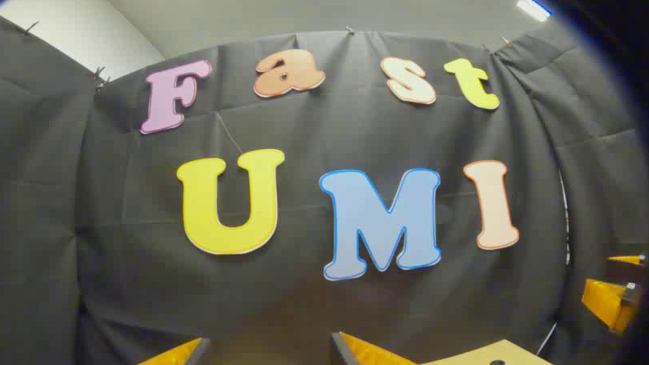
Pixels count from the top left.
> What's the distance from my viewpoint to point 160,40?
2.619m
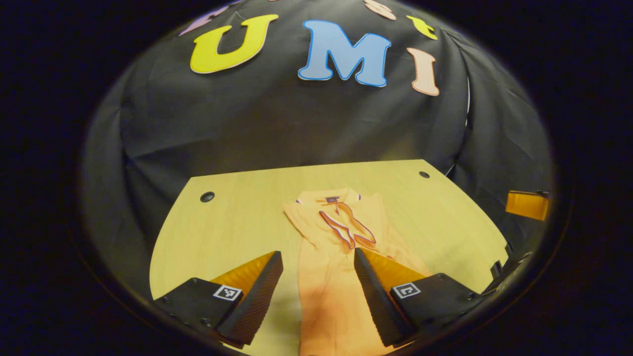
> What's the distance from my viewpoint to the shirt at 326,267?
0.278m
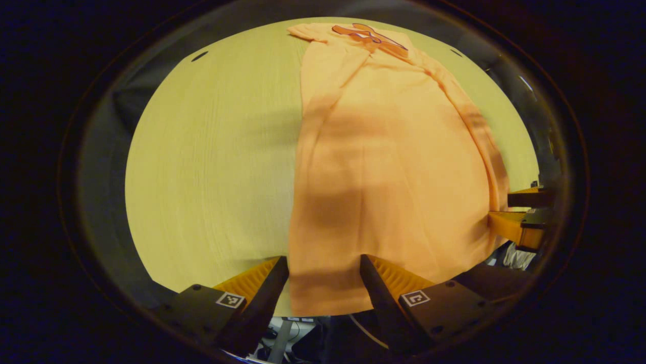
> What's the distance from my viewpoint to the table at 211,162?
0.149m
